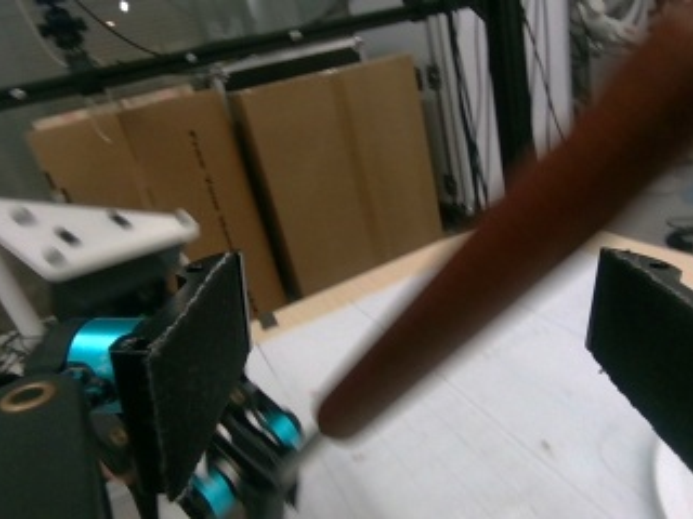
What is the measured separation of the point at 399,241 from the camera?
2.126 metres

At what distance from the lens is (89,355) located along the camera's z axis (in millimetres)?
77

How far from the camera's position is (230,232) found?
1678 millimetres

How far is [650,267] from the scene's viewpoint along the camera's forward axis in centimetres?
8.2

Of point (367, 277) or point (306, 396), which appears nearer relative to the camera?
point (306, 396)

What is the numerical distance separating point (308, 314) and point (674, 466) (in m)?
0.434

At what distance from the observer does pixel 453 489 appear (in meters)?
0.310

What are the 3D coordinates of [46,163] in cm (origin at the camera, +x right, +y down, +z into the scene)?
(-99.8, -32.2, 161.1)

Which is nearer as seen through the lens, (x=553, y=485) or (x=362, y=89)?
(x=553, y=485)

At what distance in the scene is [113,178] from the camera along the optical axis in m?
1.636

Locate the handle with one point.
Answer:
(561, 204)

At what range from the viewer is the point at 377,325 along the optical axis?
1.723ft

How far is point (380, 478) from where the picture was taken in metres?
0.334

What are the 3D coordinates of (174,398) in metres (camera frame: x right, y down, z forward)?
(-0.025, 0.021, 0.071)

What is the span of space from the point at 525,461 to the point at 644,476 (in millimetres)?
71

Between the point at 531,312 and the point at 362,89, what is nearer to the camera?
the point at 531,312

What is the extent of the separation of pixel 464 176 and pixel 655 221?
862 mm

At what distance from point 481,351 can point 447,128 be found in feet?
6.334
